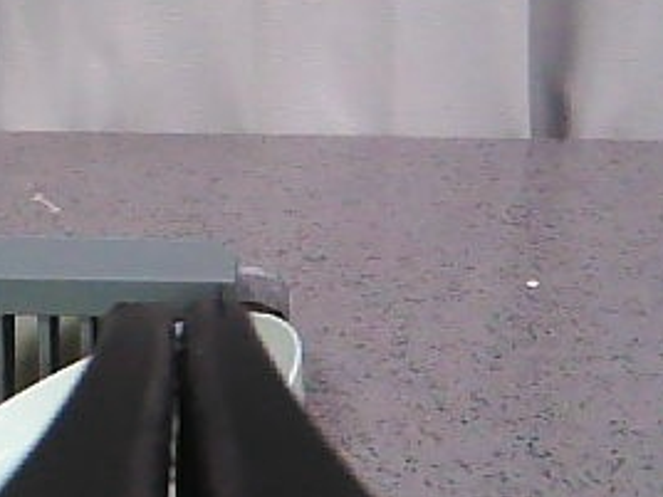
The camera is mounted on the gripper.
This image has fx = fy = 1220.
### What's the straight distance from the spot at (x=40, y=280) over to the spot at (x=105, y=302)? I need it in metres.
They're about 0.027 m apart.

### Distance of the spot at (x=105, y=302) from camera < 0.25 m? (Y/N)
N

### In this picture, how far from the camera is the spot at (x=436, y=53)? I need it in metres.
0.650 m, roughly.

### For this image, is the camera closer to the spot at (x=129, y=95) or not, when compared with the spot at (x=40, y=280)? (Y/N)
N

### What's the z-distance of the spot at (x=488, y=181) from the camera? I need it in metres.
It's 0.601 m away.

